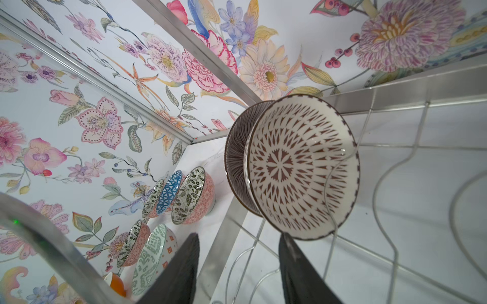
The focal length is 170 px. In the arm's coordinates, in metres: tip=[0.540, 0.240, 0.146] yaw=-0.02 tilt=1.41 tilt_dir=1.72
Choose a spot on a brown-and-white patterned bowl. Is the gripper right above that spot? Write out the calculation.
Brown-and-white patterned bowl: at (301, 141)
Spot straight below the gripper: (337, 285)
Gap right in the image ≈ 0.038 m (as if seen from straight overhead; perspective puts the point's pixel left of the landing spot)
Gap up in the image ≈ 0.105 m
Image right, in the arm's axes = (cos(yaw), sin(yaw)) = (cos(-0.02), sin(-0.02)) = (1.000, -0.020)
Image up, in the arm's axes = (-sin(yaw), cos(yaw)) = (0.020, 1.000)
Move = gap right · image right + gap up · image up = 0.038 · (1.000, -0.020) + 0.105 · (0.020, 1.000) = (0.040, 0.104) m
Goal = tip + move = (0.540, 0.240) + (0.040, 0.104) = (0.580, 0.344) m
Length of the move = √(0.040² + 0.104²) = 0.111 m
Lined up (within 0.02 m)? 0.111 ≥ 0.02, so no
